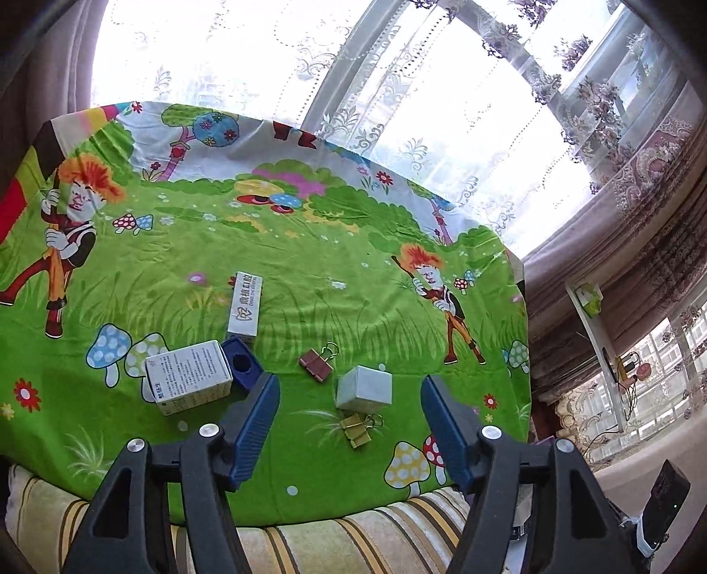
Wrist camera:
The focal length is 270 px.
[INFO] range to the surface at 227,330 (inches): 10.2
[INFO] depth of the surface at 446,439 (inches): 3.2
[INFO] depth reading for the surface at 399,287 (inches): 16.9
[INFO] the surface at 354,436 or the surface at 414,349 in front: surface at 354,436
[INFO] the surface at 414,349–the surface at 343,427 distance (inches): 6.3
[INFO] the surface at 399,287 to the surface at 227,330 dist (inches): 10.7
